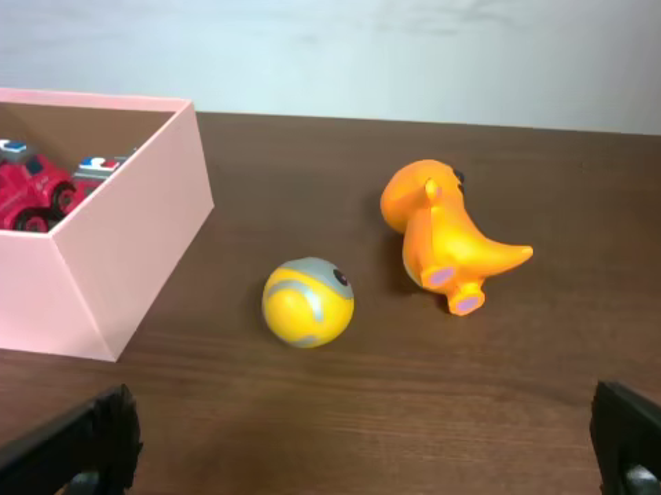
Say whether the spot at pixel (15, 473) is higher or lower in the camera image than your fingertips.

lower

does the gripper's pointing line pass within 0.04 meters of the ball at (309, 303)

no

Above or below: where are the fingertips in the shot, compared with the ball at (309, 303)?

below

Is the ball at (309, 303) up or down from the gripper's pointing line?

down

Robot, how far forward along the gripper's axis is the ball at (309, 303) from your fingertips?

0.166 meters

